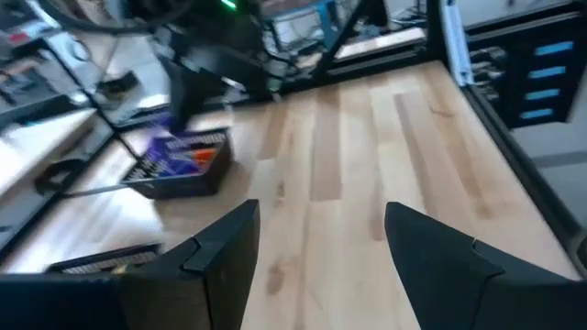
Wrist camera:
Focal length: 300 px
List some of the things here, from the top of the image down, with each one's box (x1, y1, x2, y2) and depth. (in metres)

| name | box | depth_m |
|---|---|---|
| black plastic basket | [120, 127, 233, 200] | 0.409 |
| orange object | [193, 148, 216, 166] | 0.469 |
| black plastic basket | [45, 244, 161, 274] | 0.321 |

